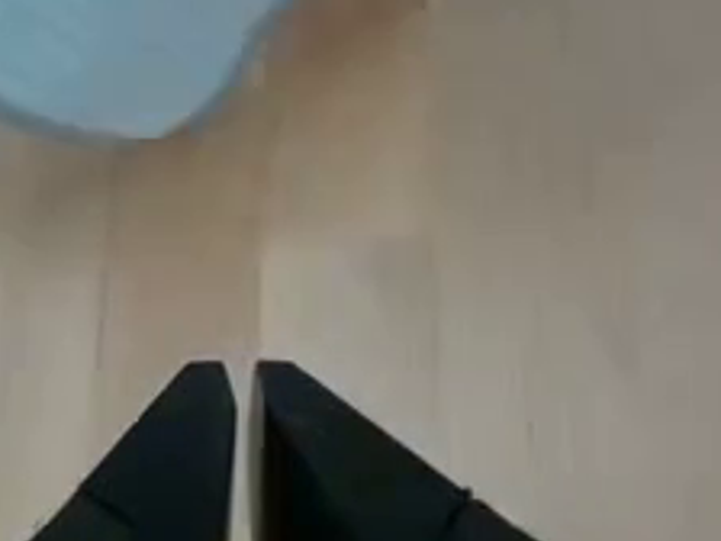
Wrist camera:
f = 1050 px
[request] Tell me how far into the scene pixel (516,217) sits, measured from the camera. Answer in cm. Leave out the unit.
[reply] 28.1
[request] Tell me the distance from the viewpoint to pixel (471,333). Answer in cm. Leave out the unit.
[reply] 27.3
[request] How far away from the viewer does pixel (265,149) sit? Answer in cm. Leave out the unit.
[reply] 30.0
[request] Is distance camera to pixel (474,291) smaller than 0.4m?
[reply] Yes
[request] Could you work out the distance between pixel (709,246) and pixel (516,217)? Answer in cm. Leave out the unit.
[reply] 4.5
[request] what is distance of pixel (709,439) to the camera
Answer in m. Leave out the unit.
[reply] 0.256
